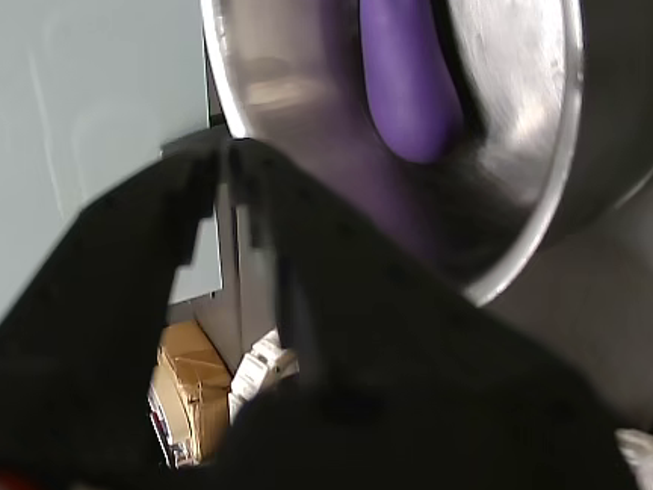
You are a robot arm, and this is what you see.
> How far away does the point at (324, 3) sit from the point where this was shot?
Close to 12.3 inches.
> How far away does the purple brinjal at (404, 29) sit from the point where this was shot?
Close to 11.2 inches.
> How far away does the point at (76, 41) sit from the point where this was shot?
Close to 19.2 inches.
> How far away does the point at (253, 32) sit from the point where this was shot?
Close to 12.0 inches.
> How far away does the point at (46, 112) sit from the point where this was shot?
Close to 19.8 inches.
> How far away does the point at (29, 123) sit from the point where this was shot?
Close to 19.7 inches.
